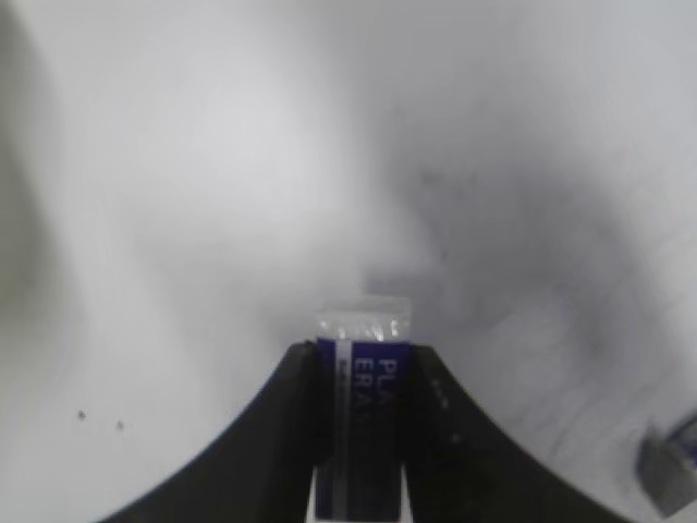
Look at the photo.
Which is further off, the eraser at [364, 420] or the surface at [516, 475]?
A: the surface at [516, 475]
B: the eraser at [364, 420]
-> B: the eraser at [364, 420]
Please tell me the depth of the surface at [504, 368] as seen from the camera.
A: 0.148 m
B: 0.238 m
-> A: 0.148 m
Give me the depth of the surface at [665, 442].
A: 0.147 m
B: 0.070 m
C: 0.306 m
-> A: 0.147 m
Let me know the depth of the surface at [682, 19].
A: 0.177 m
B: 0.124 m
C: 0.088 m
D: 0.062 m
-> B: 0.124 m
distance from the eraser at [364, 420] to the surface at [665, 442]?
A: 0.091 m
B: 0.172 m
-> A: 0.091 m
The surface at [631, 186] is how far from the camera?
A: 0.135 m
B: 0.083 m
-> A: 0.135 m
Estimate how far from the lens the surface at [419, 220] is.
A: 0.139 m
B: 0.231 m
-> A: 0.139 m
